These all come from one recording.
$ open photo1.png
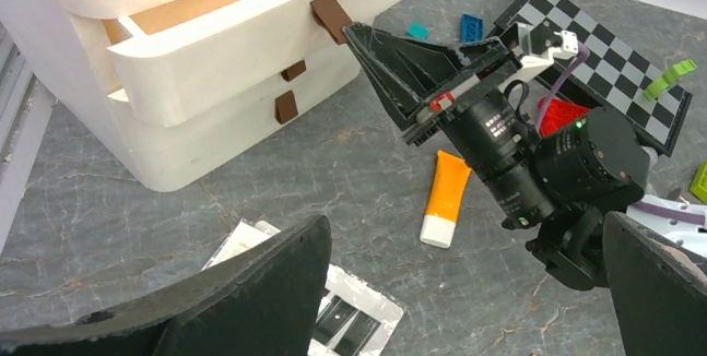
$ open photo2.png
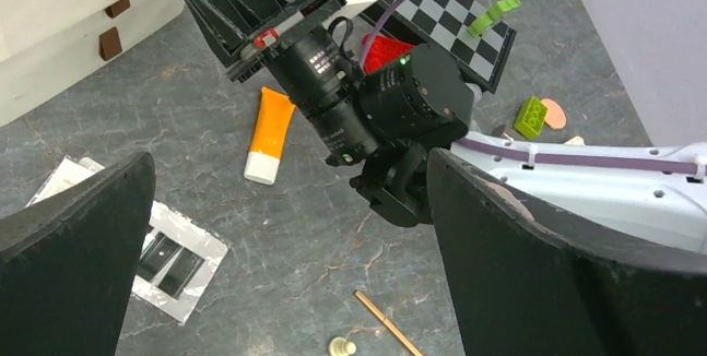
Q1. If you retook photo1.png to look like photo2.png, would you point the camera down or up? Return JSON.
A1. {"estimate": "down"}

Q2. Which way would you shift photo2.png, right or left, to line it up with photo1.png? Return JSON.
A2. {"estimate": "right"}

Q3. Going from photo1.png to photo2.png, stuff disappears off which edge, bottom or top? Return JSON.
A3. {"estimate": "top"}

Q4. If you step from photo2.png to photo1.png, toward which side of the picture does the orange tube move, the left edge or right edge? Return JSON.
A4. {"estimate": "right edge"}

